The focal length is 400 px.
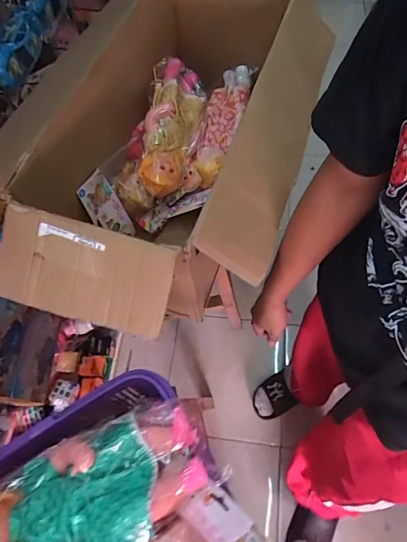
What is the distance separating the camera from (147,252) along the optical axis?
0.530 m

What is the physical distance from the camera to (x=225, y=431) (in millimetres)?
1396

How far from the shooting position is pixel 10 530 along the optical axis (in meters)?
0.514

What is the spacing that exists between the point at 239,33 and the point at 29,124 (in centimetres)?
50.3

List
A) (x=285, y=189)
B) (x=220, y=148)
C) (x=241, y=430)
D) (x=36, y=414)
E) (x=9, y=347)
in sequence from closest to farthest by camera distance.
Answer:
(x=285, y=189), (x=9, y=347), (x=220, y=148), (x=36, y=414), (x=241, y=430)

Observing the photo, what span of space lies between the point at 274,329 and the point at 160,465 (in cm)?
29.2

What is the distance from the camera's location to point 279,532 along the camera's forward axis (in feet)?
4.043

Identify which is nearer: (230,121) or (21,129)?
(21,129)

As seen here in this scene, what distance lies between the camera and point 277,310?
689 mm

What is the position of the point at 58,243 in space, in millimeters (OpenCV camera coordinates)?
(-196, -41, 551)

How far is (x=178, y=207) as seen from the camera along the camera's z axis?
88.1 centimetres

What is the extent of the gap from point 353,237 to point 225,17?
0.599 metres

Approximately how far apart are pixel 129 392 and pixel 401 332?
446 millimetres

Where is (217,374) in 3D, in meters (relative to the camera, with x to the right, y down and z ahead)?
(0.053, 0.354, 1.474)

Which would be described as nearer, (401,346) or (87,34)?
(401,346)

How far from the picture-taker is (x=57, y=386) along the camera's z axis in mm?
1219

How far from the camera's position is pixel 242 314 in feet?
4.674

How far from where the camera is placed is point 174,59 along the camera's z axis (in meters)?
0.849

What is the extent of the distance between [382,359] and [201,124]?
2.067 ft

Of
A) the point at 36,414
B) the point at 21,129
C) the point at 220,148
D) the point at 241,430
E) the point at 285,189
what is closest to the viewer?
the point at 285,189

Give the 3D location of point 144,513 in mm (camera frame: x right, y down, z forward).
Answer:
(-65, 266, 494)

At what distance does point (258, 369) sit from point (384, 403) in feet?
3.253

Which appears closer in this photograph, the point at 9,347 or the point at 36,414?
the point at 9,347
